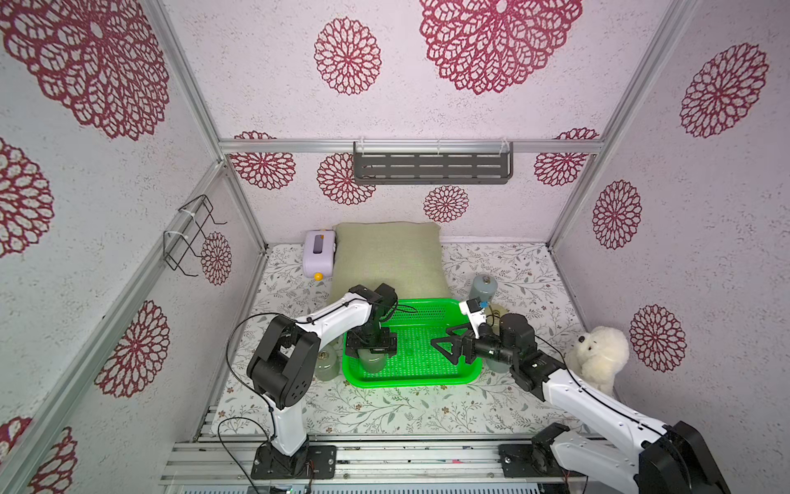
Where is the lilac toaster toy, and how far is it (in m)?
(319, 246), 1.100 m
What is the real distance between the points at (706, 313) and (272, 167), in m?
1.225
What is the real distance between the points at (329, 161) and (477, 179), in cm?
48.3
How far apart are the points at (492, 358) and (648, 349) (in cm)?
47.6
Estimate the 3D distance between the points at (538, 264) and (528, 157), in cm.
40.4
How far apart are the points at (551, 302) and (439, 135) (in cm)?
67.7
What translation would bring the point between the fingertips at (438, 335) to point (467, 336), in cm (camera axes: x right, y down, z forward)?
5.1, -1.5, -9.0
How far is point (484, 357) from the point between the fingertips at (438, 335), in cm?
12.7
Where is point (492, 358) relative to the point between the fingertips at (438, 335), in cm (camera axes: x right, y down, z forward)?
10.8, 3.3, -9.0
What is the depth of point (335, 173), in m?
1.043
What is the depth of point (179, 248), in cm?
75.8
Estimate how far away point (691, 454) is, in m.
0.417
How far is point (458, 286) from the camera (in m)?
1.118
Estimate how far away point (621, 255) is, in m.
0.918
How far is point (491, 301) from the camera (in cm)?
106.2
